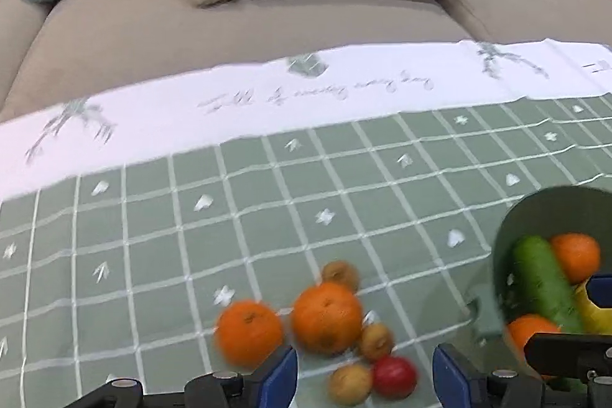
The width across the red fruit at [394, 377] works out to 29 millimetres.
